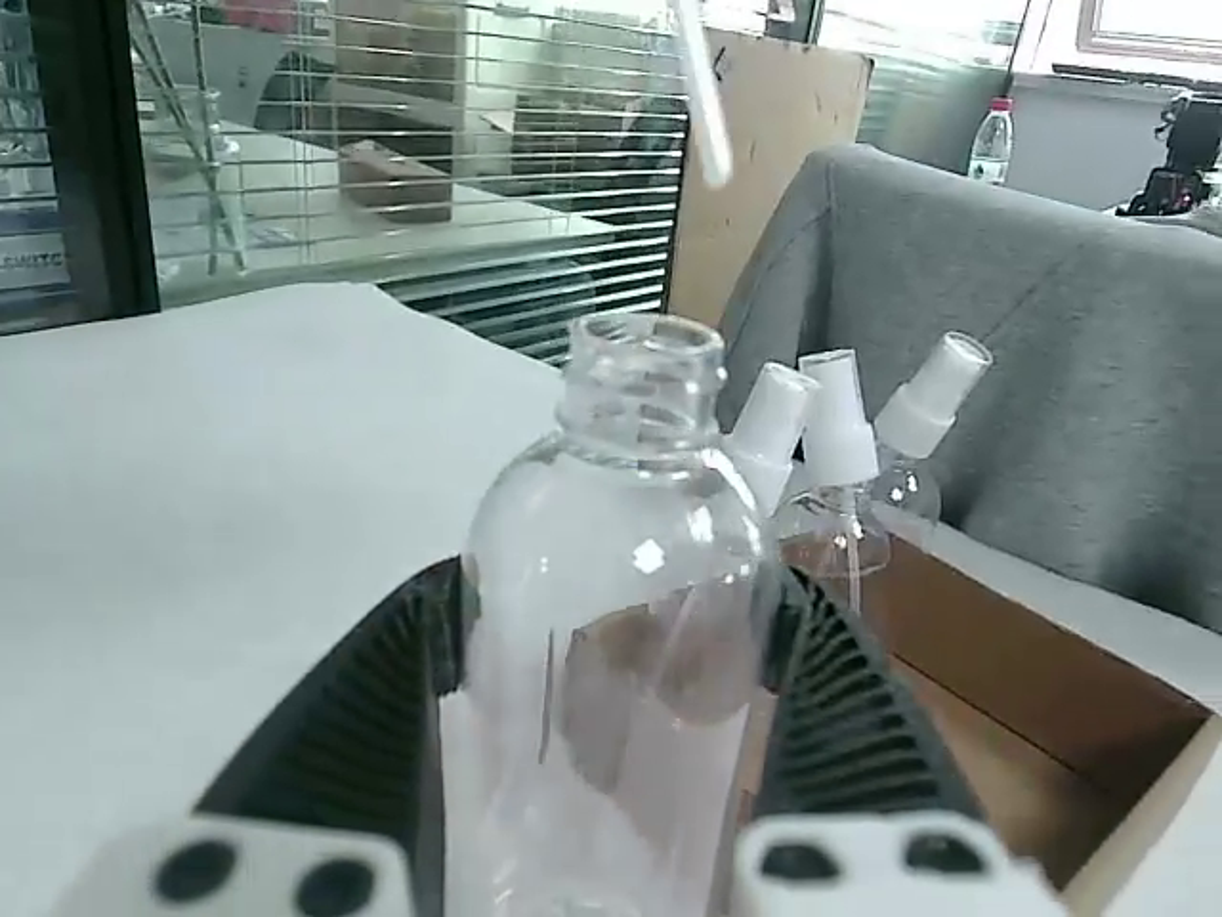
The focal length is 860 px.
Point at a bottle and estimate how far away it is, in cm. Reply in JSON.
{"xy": [621, 568], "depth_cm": 11.3}
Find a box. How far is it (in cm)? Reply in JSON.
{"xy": [1079, 753], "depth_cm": 32.4}
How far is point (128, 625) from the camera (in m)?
0.33
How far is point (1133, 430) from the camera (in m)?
0.42
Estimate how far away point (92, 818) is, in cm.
25.5
